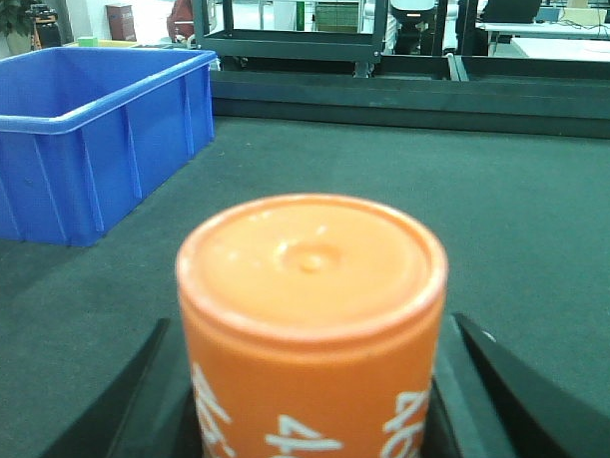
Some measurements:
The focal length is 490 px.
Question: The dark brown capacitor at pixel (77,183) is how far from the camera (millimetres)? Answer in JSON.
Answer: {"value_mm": null}

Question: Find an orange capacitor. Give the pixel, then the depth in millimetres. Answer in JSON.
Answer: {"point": [311, 321], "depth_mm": 71}

